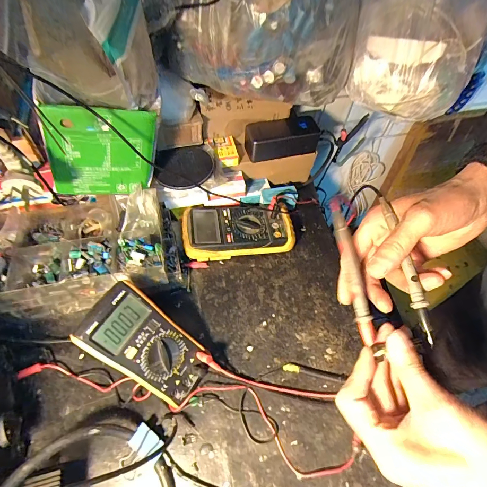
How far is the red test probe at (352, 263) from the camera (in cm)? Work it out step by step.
Edges: (334, 197), (371, 346)
Actual size ~ 14.6 cm
Apparent size = sqrt((371 - 334)**2 + (346 - 197)**2) = 154 px
Focal length ~ 300 px
Distance = focal length * actual size / apparent size = 300 * 14.6 / 154 = 28.4 cm
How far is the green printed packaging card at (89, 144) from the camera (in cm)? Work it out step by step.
Edges: (43, 142), (156, 142)
Actual size ~ 14.5 cm
Apparent size = 156 - 43 = 113 px
Distance = focal length * actual size / apparent size = 300 * 14.5 / 113 = 38.5 cm
